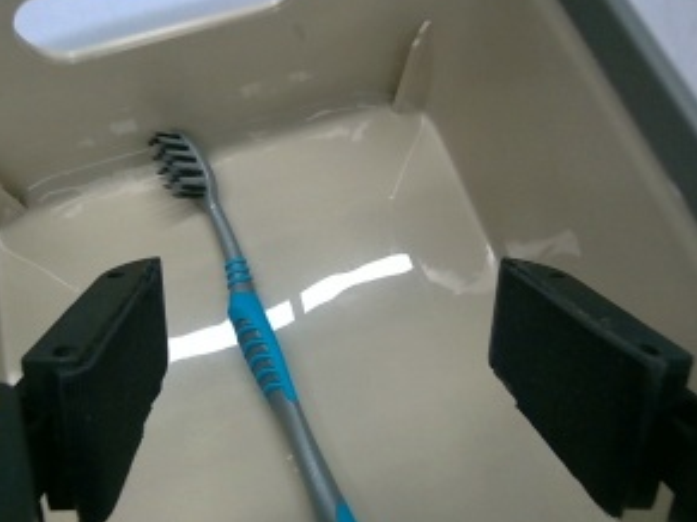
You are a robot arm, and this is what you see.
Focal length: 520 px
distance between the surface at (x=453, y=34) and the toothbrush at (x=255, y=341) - 11.5cm
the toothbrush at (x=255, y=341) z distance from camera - 15.8cm
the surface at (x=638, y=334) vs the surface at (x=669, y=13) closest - the surface at (x=638, y=334)
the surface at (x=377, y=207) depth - 19.2cm
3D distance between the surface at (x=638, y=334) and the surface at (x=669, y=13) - 21.4cm
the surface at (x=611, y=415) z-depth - 7.7cm
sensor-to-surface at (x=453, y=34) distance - 16.9cm
